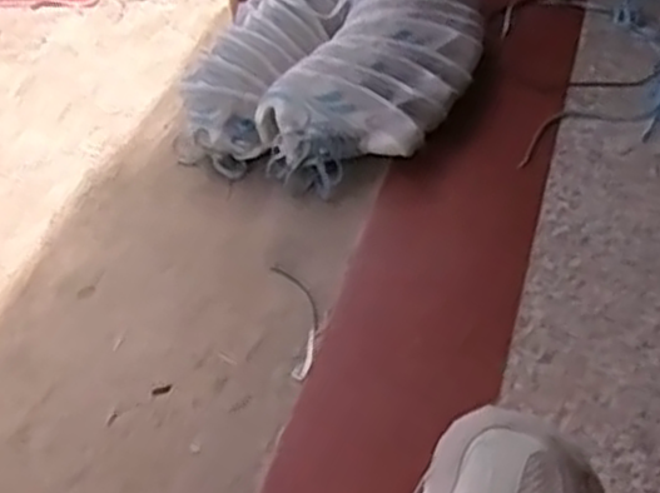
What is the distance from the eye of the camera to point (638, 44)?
4.889ft

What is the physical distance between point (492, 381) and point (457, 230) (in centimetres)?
23.8

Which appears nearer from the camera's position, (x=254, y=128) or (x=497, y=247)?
(x=497, y=247)

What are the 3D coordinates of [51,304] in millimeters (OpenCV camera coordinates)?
(-360, 76, 1264)

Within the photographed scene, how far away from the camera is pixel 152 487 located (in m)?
1.04

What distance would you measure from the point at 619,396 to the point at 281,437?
372 mm

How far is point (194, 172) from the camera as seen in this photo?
141.0 centimetres

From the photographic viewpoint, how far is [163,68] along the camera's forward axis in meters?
1.62

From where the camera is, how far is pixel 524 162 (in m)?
1.30

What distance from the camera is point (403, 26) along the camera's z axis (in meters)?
1.35

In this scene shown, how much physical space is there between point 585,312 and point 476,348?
0.14 metres

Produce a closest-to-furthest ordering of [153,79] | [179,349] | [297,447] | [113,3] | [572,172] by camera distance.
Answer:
[297,447]
[179,349]
[572,172]
[153,79]
[113,3]

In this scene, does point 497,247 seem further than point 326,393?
Yes

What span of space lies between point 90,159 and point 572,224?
722 millimetres

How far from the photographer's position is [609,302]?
1136 mm

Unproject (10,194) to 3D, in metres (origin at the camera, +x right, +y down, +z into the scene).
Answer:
(-0.472, -0.077, 1.451)

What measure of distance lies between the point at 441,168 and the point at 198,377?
0.44m

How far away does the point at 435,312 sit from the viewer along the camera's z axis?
3.731 ft

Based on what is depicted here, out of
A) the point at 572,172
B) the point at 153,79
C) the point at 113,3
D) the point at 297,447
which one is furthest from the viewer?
the point at 113,3

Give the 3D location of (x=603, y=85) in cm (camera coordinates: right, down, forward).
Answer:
(40.1, -23.6, 141.2)

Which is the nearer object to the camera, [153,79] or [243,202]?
[243,202]

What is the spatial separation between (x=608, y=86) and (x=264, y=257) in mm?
573

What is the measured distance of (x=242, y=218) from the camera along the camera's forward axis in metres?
1.31
